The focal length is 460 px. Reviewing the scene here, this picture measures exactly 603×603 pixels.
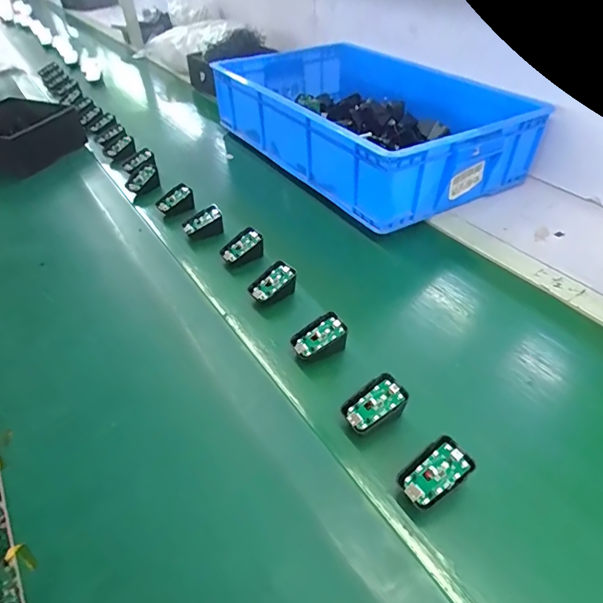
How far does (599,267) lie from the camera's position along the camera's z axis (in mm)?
697

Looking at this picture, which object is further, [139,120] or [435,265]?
[139,120]

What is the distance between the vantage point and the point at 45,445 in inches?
20.19

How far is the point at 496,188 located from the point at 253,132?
1.763 ft

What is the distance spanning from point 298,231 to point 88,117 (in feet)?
2.243

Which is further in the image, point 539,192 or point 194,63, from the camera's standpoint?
point 194,63

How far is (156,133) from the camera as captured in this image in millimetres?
1168

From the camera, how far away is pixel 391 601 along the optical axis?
0.376m

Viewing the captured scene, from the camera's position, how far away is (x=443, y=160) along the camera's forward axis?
0.739 metres

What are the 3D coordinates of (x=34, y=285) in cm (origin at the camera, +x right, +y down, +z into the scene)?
(-41.1, -2.5, 70.7)

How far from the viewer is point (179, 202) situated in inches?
33.94

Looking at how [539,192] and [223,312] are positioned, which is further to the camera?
[539,192]

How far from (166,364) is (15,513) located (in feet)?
0.700

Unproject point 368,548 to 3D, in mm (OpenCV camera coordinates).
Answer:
(60, 221, 410)

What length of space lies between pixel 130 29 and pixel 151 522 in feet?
6.602

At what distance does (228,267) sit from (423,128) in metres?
0.648

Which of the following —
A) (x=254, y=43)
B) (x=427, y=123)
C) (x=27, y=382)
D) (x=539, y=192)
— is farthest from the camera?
(x=254, y=43)

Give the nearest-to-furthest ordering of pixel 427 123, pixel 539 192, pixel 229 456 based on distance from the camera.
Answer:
pixel 229 456
pixel 539 192
pixel 427 123

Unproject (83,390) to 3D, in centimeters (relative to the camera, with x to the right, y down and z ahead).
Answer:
(-26.8, 11.0, 56.2)

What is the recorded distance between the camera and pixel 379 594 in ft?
1.252

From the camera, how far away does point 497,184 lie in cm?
86.4

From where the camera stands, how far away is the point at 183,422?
52.8 cm

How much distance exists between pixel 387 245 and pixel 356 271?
11.4 cm
